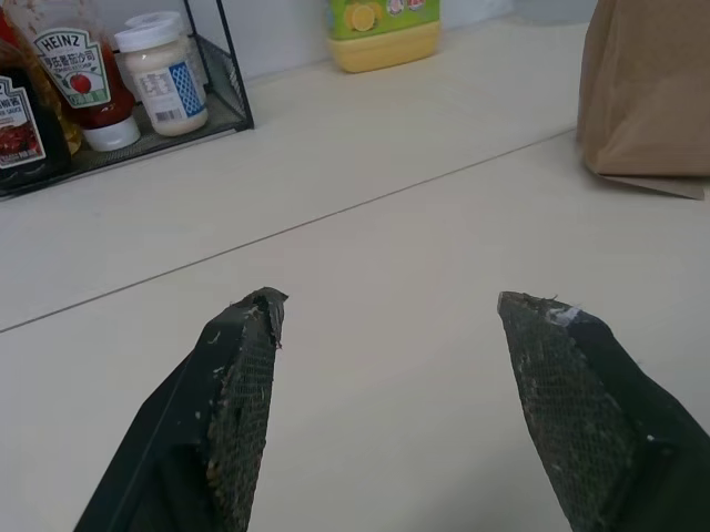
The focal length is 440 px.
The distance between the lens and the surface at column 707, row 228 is 22.8 centimeters.
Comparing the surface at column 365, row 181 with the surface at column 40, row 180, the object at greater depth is the surface at column 40, row 180.
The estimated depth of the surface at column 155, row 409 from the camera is 6.4 centimeters.
